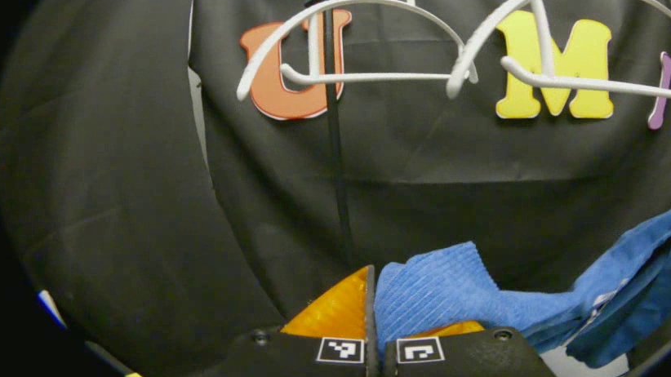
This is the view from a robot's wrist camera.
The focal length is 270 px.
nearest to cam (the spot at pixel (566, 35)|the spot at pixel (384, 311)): The spot at pixel (384, 311)
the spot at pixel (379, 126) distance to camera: 557 millimetres
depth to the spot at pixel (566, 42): 323 millimetres
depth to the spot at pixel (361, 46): 498 millimetres
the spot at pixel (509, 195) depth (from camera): 513 millimetres
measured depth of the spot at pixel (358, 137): 582 millimetres
